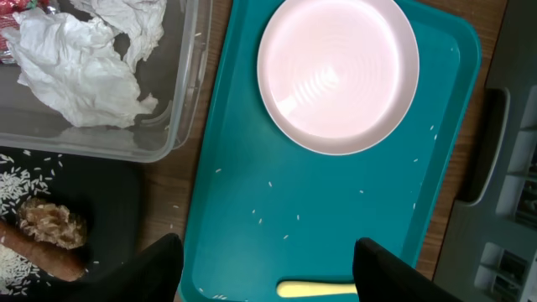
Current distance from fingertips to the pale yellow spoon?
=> 0.286 m
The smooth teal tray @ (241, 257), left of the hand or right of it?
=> left
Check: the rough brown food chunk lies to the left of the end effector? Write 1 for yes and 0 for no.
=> 1
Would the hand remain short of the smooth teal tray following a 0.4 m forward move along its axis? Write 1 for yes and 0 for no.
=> 0
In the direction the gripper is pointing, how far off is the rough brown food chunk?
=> 0.140 m
